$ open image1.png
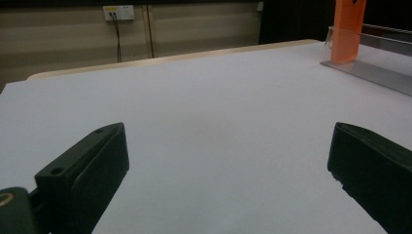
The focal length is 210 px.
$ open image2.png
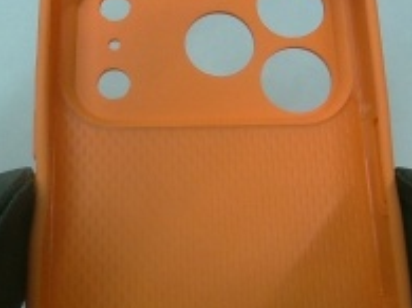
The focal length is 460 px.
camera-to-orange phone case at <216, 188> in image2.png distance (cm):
9
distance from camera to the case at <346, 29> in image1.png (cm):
41
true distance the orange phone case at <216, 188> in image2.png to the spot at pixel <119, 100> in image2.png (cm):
3
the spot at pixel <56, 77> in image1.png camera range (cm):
36
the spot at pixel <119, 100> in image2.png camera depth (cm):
10
